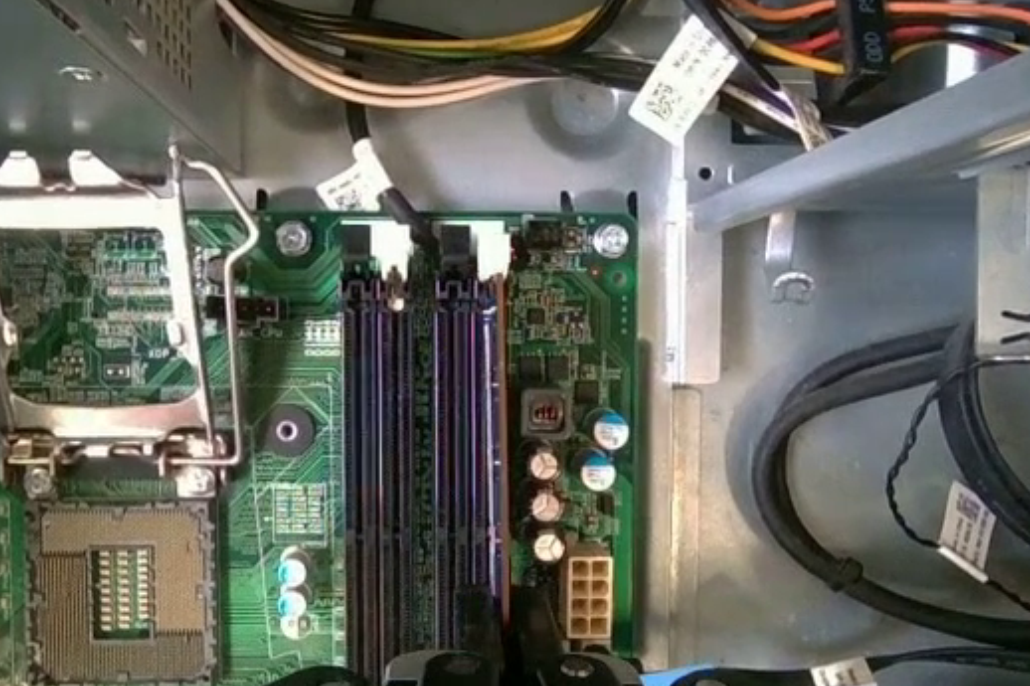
(1) For an observer opposite the camera and looking at it, does the ram at (492, 456) appear to the left of the open processor socket at (122, 597)?
Solution: yes
(2) To centre the open processor socket at (122, 597) by trimming the frame, which side should I trim, right or left?
Solution: right
